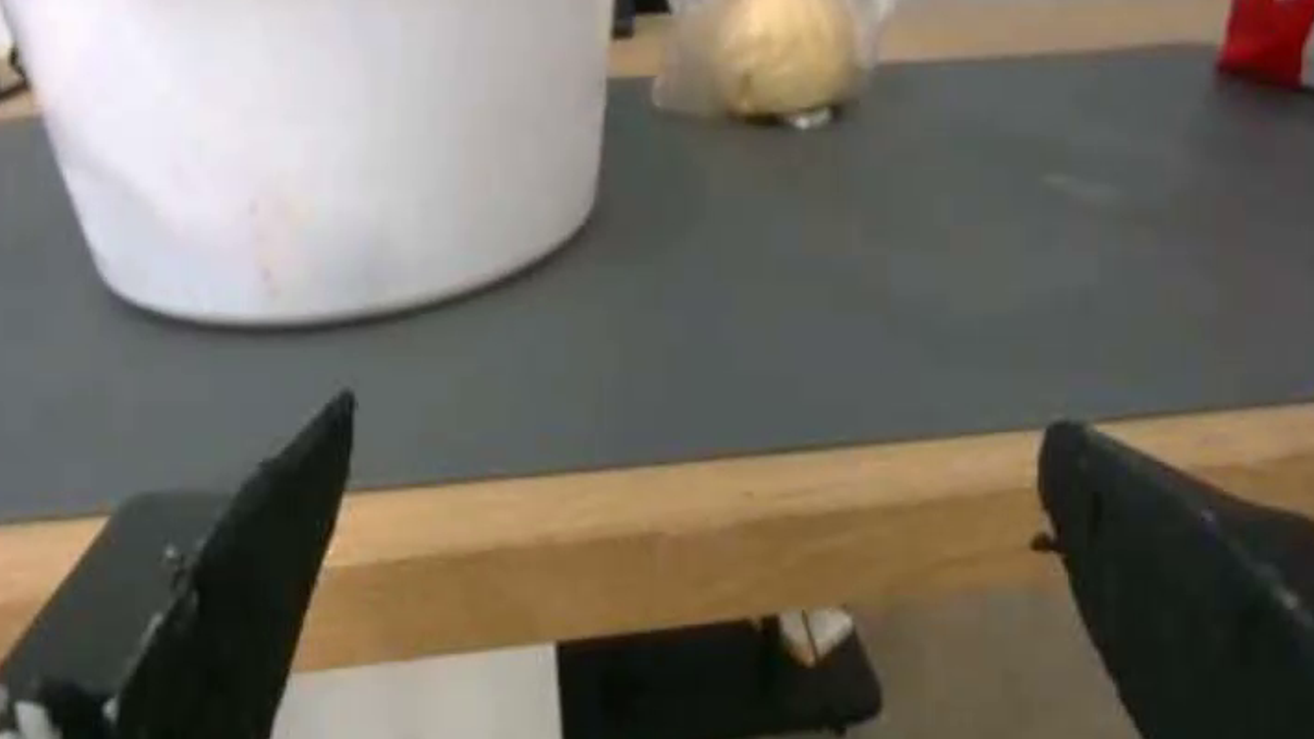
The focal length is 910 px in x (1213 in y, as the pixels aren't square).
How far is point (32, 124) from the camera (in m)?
0.537
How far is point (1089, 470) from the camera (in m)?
0.111
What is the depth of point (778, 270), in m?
0.317
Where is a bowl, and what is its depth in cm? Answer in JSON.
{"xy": [311, 96], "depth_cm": 25.2}
